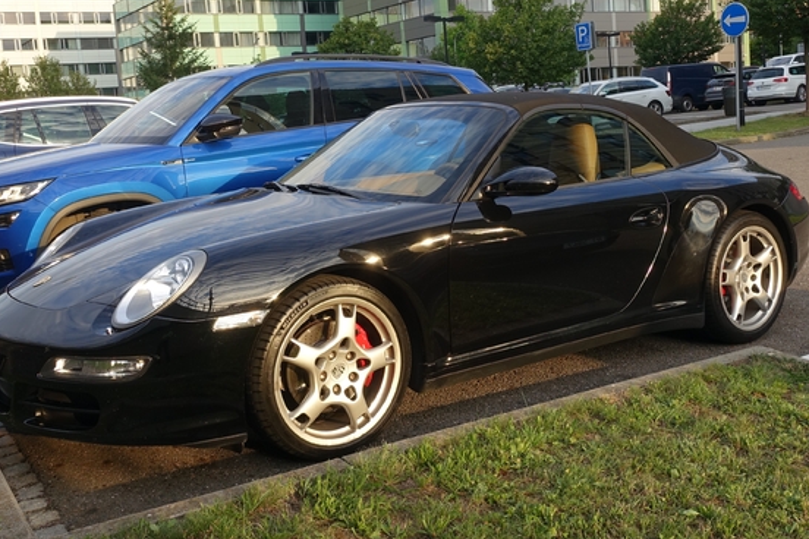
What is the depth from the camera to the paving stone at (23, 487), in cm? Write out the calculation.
Opposite edges: (13, 491), (41, 483)
Real size parallel to the image plane ≈ 11.4 cm
Size in the image = sqrt((41 - 13)^2 + (491 - 483)^2) = 29 px
Focal length ≈ 940 px
Depth = focal length * real size / size in the image = 940 * 11.4 / 29 = 369.5 cm
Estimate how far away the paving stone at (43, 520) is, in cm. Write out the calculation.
Opposite edges: (29, 522), (59, 515)
Real size parallel to the image plane ≈ 10.8 cm
Size in the image = sqrt((59 - 29)^2 + (522 - 515)^2) = 31 px
Depth = focal length * real size / size in the image = 940 * 10.8 / 31 = 327.5 cm
